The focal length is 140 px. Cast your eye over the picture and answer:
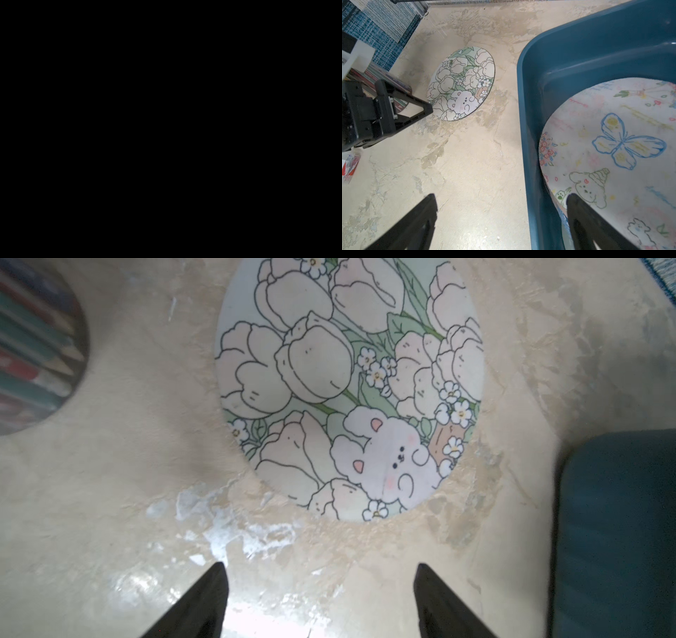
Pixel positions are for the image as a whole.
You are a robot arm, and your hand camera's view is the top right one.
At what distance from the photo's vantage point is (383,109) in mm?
166

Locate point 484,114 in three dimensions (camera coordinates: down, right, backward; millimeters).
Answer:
(-19, -48, -275)

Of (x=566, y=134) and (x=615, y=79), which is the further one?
(x=615, y=79)

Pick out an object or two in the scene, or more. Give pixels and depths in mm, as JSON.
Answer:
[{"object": "butterfly coaster", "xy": [628, 140], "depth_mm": 165}, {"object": "table", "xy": [473, 164], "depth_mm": 250}, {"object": "storage box", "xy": [585, 43], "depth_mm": 218}]

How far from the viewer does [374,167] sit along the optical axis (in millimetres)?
318

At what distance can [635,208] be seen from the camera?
14.5 cm

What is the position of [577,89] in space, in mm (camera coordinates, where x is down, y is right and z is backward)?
(-54, 111, -237)

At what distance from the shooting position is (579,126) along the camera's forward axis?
19.1 cm

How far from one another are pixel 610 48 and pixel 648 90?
0.087 metres

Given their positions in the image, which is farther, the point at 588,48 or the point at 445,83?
the point at 445,83

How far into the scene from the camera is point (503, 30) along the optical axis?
13.04 inches

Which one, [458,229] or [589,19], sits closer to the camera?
[589,19]

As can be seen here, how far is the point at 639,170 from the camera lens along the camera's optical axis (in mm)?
153

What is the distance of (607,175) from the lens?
15.9 cm

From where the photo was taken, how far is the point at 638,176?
0.152 metres

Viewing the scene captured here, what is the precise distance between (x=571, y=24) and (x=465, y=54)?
243 mm

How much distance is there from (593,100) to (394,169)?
15.89 inches

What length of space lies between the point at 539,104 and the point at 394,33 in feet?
1.914
